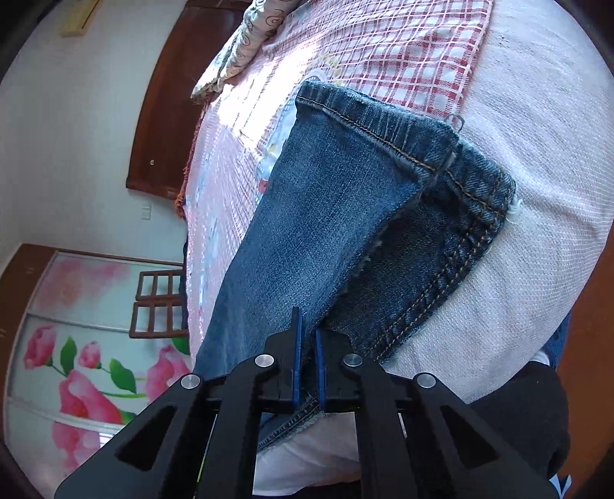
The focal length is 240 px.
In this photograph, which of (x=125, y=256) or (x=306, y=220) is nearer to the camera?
(x=306, y=220)

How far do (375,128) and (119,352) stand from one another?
193.6cm

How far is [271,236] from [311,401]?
0.395 ft

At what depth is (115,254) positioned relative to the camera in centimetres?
184.1

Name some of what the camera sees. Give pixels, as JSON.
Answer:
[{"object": "bedspread", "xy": [537, 214]}, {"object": "red-and-white checked blanket", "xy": [403, 45]}, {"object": "flower-painted wardrobe door", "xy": [84, 346]}]

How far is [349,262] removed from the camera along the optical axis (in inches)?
4.26

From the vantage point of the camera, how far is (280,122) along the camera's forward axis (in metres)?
0.223

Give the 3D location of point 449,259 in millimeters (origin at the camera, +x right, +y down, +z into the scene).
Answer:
(52, 1, 75)

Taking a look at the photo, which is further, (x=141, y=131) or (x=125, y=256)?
(x=125, y=256)

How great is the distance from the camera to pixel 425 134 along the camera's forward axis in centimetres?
7.2

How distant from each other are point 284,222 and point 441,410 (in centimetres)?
14.3

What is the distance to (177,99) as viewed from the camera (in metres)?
1.300

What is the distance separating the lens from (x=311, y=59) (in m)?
0.179

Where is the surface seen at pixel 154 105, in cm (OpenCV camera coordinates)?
(-118.6, -118.0, 126.3)

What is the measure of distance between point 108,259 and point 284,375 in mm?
2648

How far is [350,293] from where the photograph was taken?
0.370ft

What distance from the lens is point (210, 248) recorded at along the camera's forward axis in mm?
493

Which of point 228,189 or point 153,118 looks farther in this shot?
point 153,118
